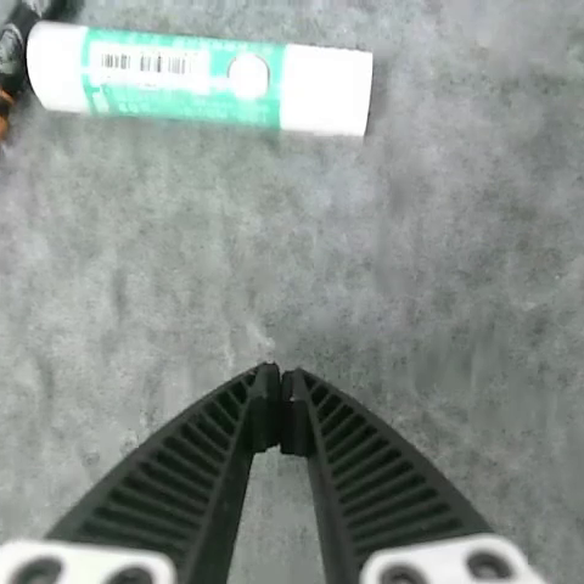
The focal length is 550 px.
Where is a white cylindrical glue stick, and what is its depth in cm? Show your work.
Location: (197, 80)
Edges: (27, 64), (369, 95)
Span in the image = sqrt((369 - 27)^2 + (95 - 64)^2) = 343 px
Physical span: about 7.9 cm
Depth = focal length * physical span / span in the image = 550 * 7.9 / 343 = 12.7 cm
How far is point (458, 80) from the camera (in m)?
0.146
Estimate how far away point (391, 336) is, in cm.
13.7
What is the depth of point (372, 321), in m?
0.138
